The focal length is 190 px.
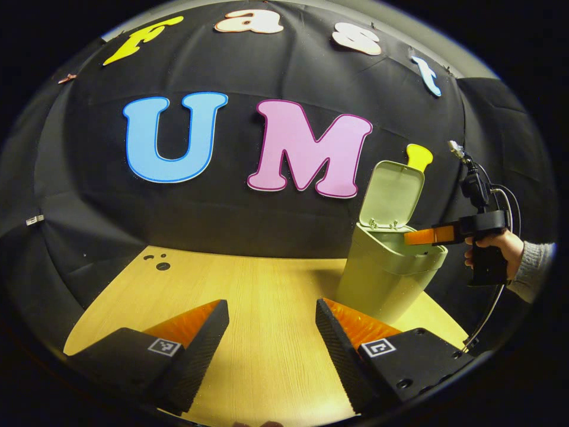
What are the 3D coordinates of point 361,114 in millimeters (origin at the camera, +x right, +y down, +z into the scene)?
(237, -336, 463)

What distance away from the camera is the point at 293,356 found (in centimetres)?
30.7

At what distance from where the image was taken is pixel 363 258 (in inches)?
15.97

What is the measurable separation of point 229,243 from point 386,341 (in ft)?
2.08

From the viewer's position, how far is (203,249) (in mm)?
650

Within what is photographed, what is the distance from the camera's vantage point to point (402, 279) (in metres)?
0.31

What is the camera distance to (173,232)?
588 mm

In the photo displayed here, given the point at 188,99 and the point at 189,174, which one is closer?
the point at 188,99

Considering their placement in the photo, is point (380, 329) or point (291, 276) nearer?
point (380, 329)

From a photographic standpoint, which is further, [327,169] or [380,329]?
[327,169]

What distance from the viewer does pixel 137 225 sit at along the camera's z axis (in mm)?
535

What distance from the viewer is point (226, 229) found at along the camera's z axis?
2.001 feet

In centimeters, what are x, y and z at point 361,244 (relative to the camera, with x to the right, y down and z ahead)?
(18.3, 8.0, 42.0)

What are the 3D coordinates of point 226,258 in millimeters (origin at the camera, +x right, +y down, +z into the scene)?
(-224, 198, 696)

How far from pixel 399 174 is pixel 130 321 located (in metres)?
0.83

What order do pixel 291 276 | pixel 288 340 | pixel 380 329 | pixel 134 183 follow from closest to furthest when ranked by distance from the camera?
pixel 380 329 < pixel 288 340 < pixel 134 183 < pixel 291 276

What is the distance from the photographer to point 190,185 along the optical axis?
0.51m

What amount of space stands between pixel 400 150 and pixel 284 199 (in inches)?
17.91

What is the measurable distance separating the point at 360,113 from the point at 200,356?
643mm

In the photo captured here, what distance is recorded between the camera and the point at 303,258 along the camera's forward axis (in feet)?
2.36

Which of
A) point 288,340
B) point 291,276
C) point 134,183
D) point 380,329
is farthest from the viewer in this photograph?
point 291,276

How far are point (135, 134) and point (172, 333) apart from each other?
1.898ft

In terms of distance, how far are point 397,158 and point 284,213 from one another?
1.478 feet
